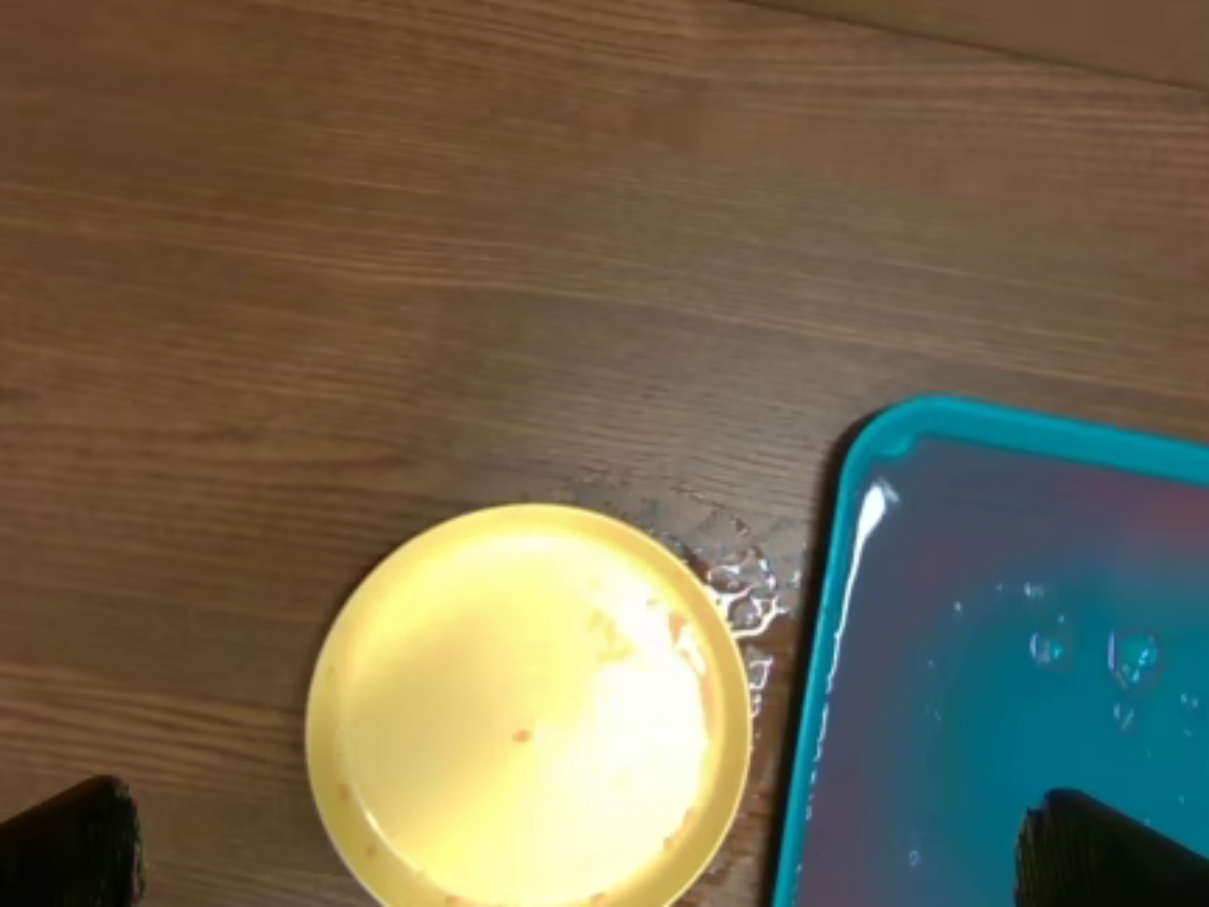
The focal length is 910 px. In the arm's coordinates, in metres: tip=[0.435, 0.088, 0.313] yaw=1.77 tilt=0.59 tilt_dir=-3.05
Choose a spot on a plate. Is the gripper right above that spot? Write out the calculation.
Plate: pixel (533, 720)
Going straight down, the gripper lands at: (532, 671)
Gap right in the image ≈ 0.002 m
Gap up in the image ≈ -0.022 m
Image right, in the arm's axes = (cos(yaw), sin(yaw)) = (cos(1.77), sin(1.77)) = (-0.198, 0.980)
Image up, in the arm's axes = (-sin(yaw), cos(yaw)) = (-0.980, -0.198)
Move = gap right × image right + gap up × image up = 0.002 × (-0.198, 0.980) + (-0.022) × (-0.980, -0.198) = (0.021, 0.006) m
Goal = tip + move = (0.435, 0.088) + (0.021, 0.006) = (0.456, 0.094) m
Distance to move = √(0.021² + 0.006²) = 0.022 m
Lined up (within 0.02 m)? 0.022 ≥ 0.02, so no
